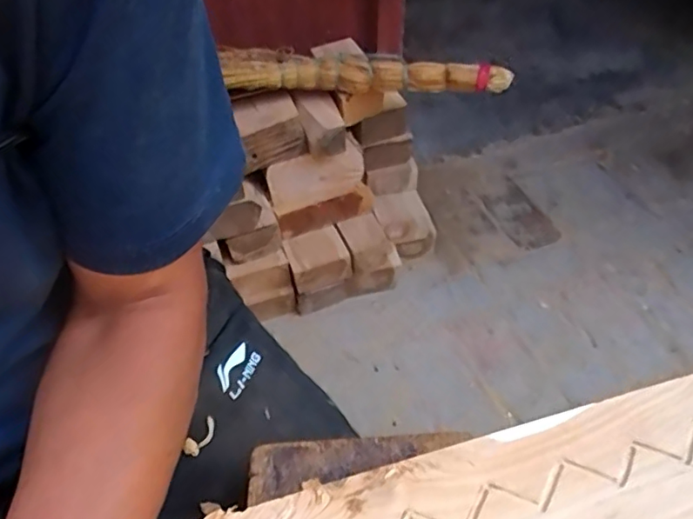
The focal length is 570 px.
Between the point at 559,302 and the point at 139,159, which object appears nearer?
the point at 139,159

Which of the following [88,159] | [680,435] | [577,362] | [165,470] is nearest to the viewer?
[88,159]

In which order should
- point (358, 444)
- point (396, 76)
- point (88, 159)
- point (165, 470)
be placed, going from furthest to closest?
1. point (396, 76)
2. point (358, 444)
3. point (165, 470)
4. point (88, 159)

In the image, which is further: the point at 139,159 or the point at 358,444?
the point at 358,444

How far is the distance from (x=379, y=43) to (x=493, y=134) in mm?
528

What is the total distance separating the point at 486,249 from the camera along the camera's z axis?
124.0cm

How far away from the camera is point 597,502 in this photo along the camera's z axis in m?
0.30

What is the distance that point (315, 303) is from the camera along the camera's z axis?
110.1cm

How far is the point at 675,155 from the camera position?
53.49 inches

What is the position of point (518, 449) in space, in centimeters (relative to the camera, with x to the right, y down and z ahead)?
(9.6, 10.6, 32.2)

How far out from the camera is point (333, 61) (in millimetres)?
931

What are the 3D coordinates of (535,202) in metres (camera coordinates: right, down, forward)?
(0.431, -0.130, 1.314)

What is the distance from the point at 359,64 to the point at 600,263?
651 mm

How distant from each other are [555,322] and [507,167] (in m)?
0.42

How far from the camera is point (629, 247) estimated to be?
124.6cm

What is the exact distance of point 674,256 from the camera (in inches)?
48.83

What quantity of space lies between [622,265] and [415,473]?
104.5 cm

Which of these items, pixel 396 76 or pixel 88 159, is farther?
pixel 396 76

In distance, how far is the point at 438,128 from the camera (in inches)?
61.82

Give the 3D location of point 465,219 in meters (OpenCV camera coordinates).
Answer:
(0.270, -0.092, 1.307)

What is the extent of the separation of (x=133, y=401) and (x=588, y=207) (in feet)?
4.04

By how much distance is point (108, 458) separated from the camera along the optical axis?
0.872 ft

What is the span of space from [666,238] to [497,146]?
440mm
